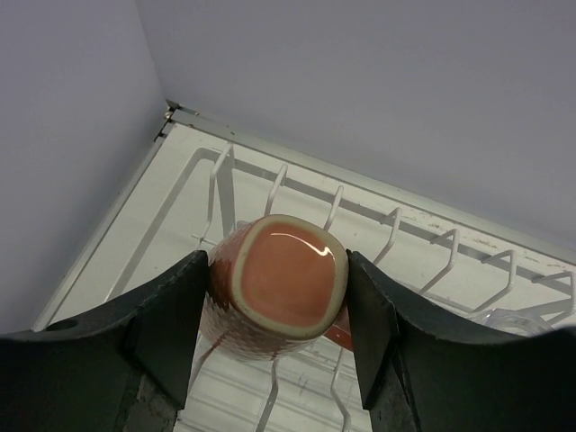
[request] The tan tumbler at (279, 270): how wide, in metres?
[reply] approx. 0.051 metres
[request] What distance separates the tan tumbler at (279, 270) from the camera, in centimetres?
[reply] approx. 12.8 centimetres
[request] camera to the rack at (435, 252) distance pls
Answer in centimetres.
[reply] approx. 50.1 centimetres
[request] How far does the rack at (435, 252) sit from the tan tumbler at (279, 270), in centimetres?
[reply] approx. 42.8 centimetres
